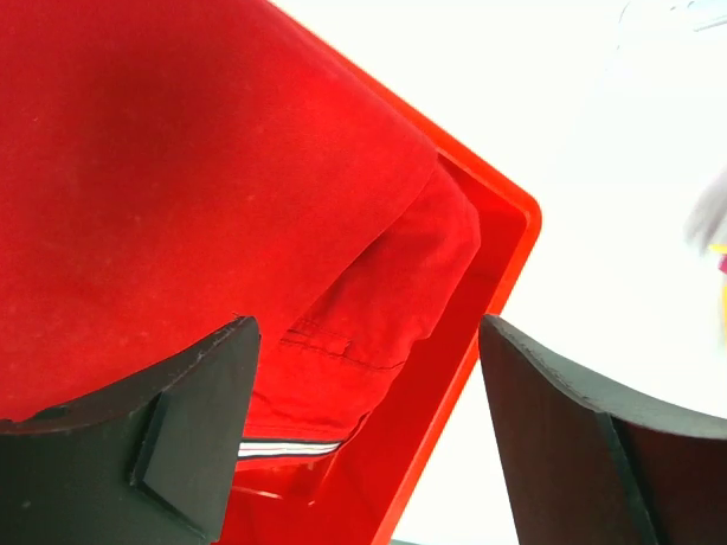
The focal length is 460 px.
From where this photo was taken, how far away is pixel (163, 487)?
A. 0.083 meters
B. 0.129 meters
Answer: A
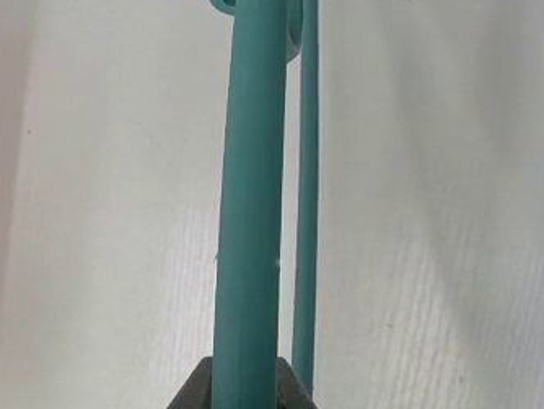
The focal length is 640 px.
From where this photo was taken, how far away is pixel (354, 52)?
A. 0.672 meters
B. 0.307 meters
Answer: B
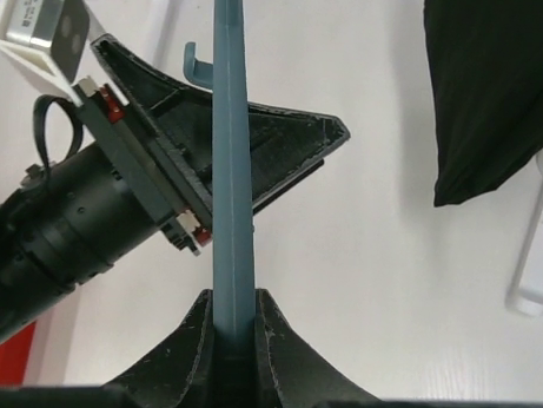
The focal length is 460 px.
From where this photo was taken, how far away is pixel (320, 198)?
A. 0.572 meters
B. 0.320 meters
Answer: A
